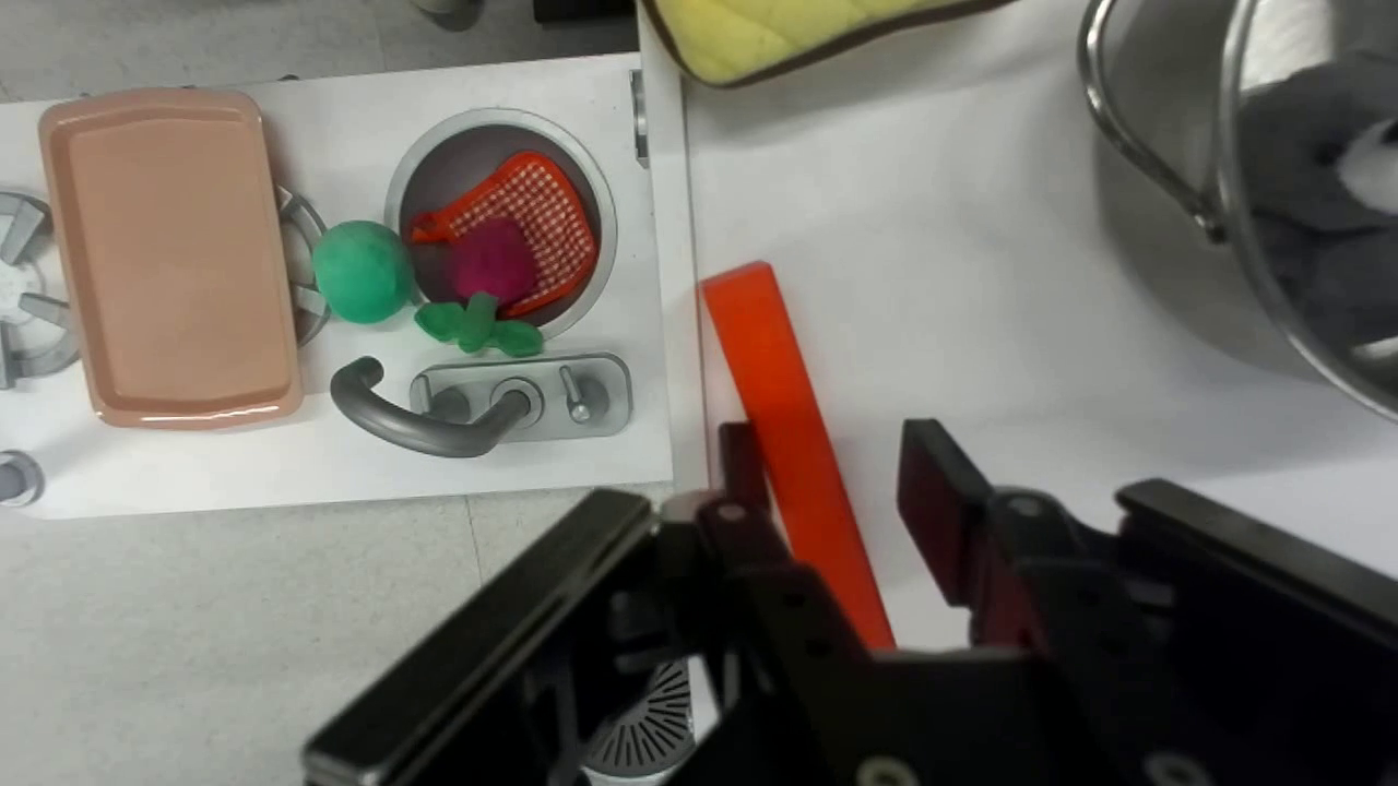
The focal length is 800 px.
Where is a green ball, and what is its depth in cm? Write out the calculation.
Position in the image: (363, 271)
Edges: (348, 222), (378, 322)
Apparent size = sqrt((378 - 348)**2 + (322 - 222)**2) = 104 px
Actual size ~ 6.6 cm
Depth = focal length * actual size / apparent size = 800 * 6.6 / 104 = 50.8 cm
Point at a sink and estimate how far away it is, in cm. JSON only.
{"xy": [450, 176], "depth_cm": 57.5}
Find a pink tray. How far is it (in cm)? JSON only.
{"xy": [176, 262], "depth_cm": 53.9}
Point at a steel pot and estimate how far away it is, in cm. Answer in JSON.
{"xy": [1294, 55], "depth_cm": 18.1}
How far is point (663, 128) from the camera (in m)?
0.183
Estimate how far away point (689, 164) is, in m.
0.187
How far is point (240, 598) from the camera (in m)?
1.093
